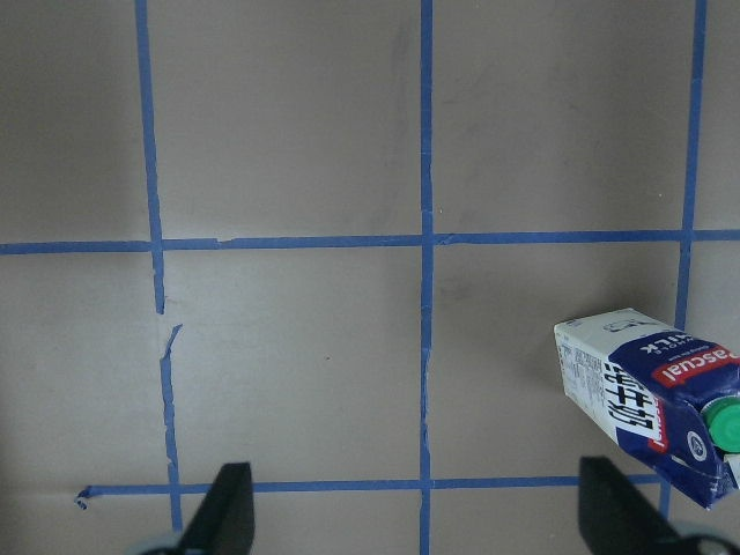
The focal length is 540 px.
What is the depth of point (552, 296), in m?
0.499
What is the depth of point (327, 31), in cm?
45.6
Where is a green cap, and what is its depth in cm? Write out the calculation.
Location: (723, 411)
Endpoints: (721, 398), (721, 448)
Size in pixels = 448 - 398 = 50 px
Physical size ≈ 2.9 cm
Distance from the camera = focal length · physical size / size in pixels = 540 · 2.9 / 50 = 31.3 cm
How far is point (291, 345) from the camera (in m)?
0.502
